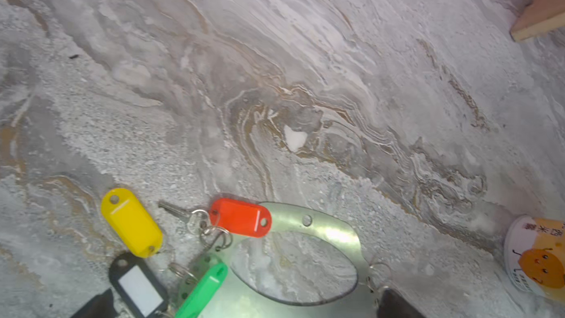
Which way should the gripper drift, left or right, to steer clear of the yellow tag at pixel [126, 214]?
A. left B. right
B
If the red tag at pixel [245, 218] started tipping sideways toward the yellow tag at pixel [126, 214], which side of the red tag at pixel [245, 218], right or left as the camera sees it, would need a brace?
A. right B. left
B
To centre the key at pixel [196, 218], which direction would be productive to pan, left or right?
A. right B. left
B
